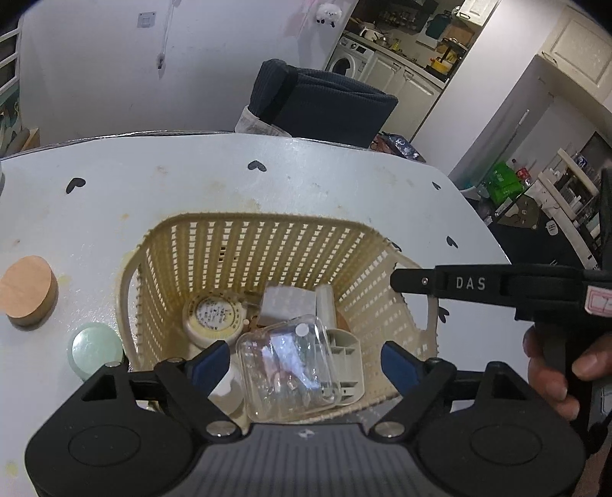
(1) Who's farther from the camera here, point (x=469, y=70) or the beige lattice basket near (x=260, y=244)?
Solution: point (x=469, y=70)
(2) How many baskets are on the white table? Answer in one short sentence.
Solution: There is one basket on the table.
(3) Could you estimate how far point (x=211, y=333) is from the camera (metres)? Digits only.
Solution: 0.210
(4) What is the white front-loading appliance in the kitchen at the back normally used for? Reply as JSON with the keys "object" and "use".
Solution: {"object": "washing machine", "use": "washing clothes"}
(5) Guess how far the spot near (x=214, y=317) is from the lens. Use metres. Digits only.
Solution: 0.219
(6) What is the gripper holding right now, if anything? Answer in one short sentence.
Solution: The gripper isn't holding anything; its jaws are open.
